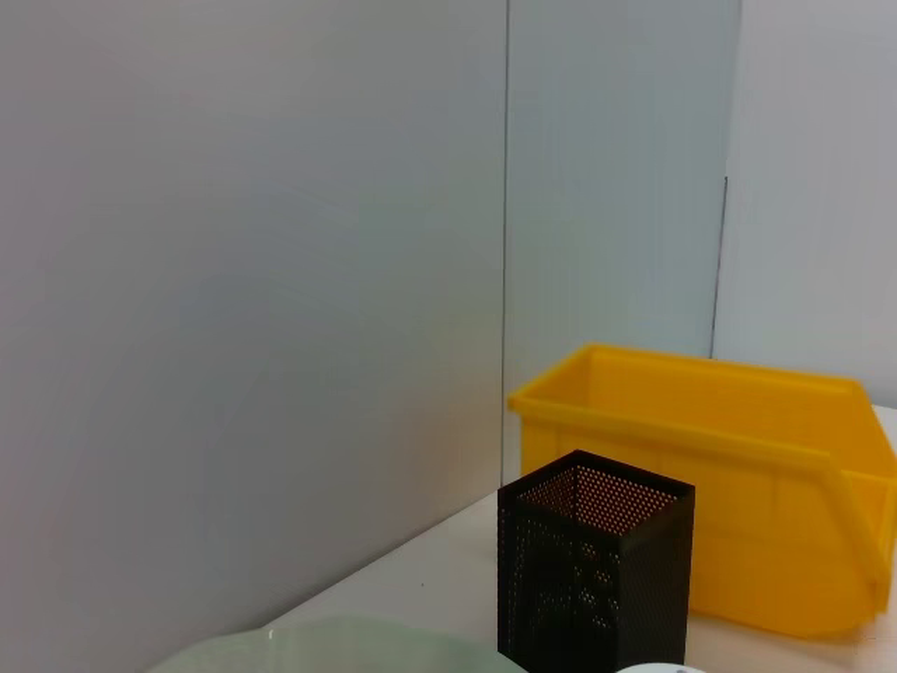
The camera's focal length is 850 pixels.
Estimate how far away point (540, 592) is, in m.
0.417
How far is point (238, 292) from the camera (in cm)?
45.2
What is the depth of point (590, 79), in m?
0.683
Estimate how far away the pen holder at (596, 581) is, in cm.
42.7
